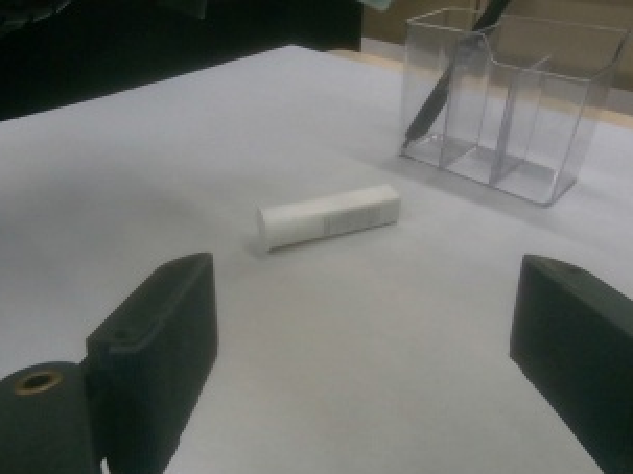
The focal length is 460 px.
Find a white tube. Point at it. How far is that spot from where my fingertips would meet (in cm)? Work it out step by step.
Where the fingertips would meet: pixel (359, 277), depth ≈ 11.2 cm
White tube: pixel (331, 216), depth ≈ 27.4 cm
Forward = object depth - fingertip depth = 27.4 - 11.2 = 16.2 cm
Right of the fingertips ≈ -0.4 cm
Down from the fingertips ≈ -2.7 cm
Straight-line distance = √(forward² + right² + down²) = √(16.2² + (-0.4)² + (-2.7)²) = 16.4 cm
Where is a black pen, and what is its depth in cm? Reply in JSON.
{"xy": [446, 88], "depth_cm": 31.2}
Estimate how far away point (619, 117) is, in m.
0.477
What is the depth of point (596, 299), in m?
0.079
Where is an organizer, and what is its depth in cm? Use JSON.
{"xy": [531, 115], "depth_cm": 28.1}
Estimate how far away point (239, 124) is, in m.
0.431
